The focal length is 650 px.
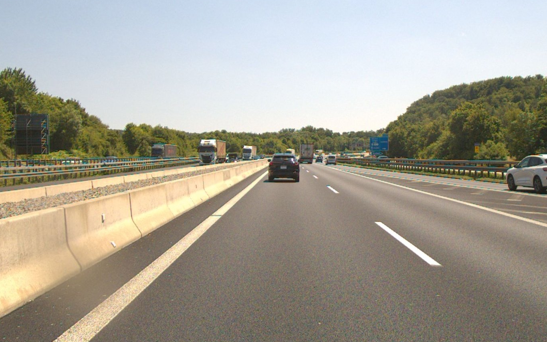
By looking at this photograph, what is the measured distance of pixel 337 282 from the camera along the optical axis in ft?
25.3

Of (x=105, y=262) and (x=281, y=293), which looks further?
(x=105, y=262)

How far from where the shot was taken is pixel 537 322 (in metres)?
5.88

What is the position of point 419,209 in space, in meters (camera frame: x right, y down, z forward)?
(4.18, 1.04, 18.41)

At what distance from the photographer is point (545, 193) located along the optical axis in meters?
25.8

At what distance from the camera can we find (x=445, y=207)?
19137 mm

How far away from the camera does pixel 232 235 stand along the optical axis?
1229 centimetres

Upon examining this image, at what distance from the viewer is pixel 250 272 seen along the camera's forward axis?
8.35m

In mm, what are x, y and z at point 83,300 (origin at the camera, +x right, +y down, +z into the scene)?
(-1969, 1273, 6834)

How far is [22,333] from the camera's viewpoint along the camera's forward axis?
5.59 meters

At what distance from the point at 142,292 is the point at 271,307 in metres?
1.64

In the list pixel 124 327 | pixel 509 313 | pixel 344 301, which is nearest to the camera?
pixel 124 327

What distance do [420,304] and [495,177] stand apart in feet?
124

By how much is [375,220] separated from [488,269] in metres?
6.55

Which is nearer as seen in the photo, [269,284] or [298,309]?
[298,309]

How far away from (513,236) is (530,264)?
11.1 feet

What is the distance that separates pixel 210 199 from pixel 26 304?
591 inches

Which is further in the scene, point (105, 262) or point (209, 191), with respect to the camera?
point (209, 191)

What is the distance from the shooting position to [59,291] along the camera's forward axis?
24.1ft

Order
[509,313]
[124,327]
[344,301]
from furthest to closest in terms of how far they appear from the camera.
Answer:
[344,301] → [509,313] → [124,327]

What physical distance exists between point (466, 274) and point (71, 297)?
4763 millimetres

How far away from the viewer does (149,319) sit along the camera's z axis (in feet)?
19.7

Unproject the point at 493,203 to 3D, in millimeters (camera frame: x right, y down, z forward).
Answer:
(7013, 980, 20428)
